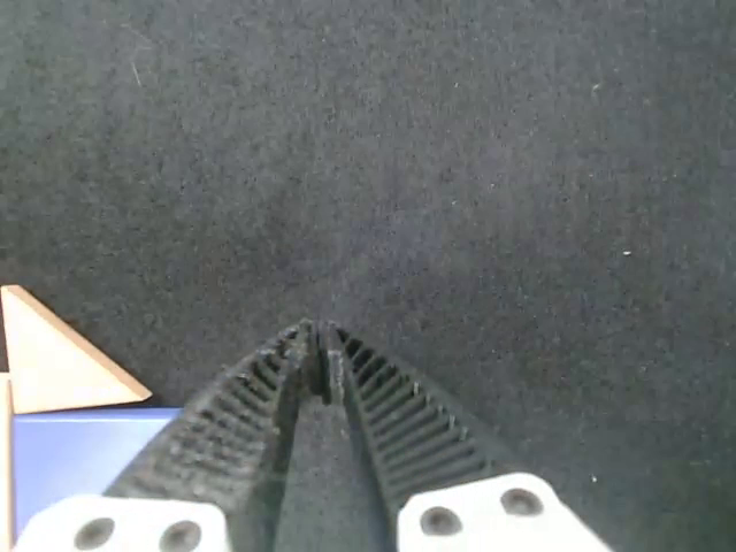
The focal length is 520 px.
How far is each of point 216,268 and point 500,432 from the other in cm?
9.2

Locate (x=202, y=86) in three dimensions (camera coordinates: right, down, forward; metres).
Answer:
(-0.044, -0.051, 0.147)

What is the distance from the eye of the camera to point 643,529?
0.145m

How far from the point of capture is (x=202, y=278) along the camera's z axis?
0.148m

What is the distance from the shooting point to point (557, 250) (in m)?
0.145

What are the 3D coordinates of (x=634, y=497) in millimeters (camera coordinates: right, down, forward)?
(75, 63, 145)

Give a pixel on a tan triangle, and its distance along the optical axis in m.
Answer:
(52, 355), 0.142 m

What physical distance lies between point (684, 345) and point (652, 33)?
86 mm

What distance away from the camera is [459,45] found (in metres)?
0.145

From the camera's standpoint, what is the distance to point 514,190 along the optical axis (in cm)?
14.5

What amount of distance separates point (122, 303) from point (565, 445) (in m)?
0.130

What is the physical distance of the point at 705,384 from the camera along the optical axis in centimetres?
14.4

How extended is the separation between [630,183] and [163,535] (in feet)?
0.451

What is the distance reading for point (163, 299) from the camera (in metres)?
0.148

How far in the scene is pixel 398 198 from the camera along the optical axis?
146 mm

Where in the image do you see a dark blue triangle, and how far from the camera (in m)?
(81, 449), 0.141 m
